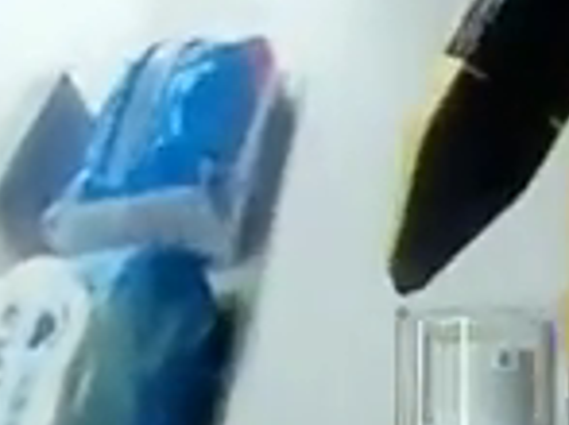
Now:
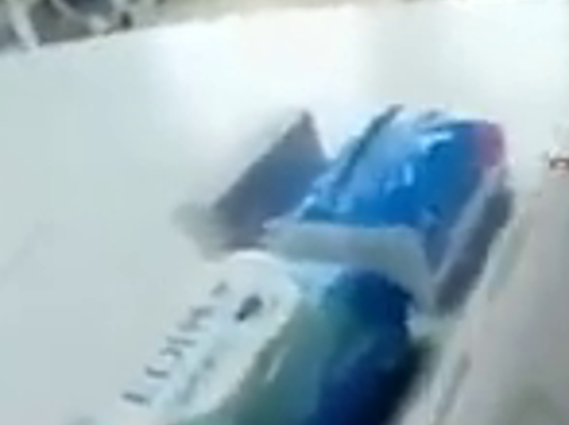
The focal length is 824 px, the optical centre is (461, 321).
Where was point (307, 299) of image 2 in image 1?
[98, 301]
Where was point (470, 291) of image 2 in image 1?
[271, 223]
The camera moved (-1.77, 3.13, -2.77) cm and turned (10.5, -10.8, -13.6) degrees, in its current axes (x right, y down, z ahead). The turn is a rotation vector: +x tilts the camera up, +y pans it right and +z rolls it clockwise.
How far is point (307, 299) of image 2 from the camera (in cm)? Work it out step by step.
In image 1: (98, 301)
Lens distortion: too large to triangulate
Depth by eye ≈ 33.3 cm
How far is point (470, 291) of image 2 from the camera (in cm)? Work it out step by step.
In image 1: (271, 223)
Lens distortion: small
Corrected for the turn = (271, 223) rotated by (-10.5, 10.8, 13.6) degrees = (439, 352)
Shift in y = 352 - 291 = 61 px
Pixels from centre = 352 - 321 = 31 px
Depth = (focal length · move down - pixels from centre · move ahead) / shift = (824 · 3.13 - 31 · (-2.77)) / 61 = (2579.12 - (-85.87)) / 61 = 2664.99 / 61 = 43.7 cm
